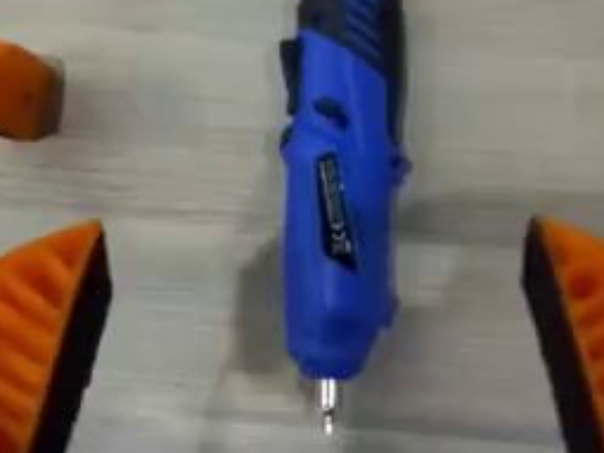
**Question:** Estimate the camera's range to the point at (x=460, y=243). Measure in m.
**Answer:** About 0.408 meters

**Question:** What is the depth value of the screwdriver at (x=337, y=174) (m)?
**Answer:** About 0.369 meters

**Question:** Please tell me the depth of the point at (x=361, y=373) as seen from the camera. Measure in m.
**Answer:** About 0.407 meters

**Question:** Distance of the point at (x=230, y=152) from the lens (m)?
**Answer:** About 0.414 meters

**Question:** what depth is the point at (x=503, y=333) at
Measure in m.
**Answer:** About 0.405 meters

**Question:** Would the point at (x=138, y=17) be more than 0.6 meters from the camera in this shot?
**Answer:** No

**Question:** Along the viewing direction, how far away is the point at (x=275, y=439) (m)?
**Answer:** About 0.408 meters

